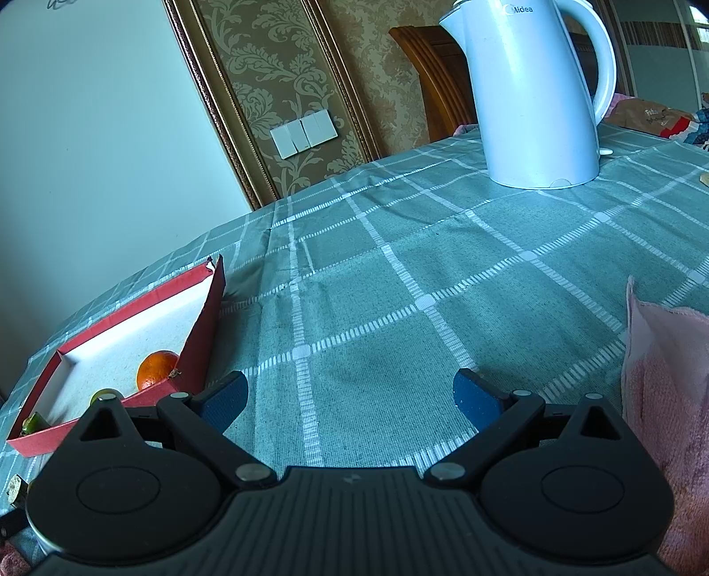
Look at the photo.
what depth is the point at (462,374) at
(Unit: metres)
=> Roughly 0.123m from the viewpoint.
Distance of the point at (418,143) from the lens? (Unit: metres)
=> The depth is 1.021m.
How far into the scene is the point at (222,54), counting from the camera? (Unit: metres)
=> Roughly 0.636m from the viewpoint.
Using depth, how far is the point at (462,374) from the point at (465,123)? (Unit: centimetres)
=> It comes to 100.9cm.
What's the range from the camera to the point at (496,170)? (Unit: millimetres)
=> 336mm, roughly.
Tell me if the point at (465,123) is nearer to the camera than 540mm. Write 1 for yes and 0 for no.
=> 0
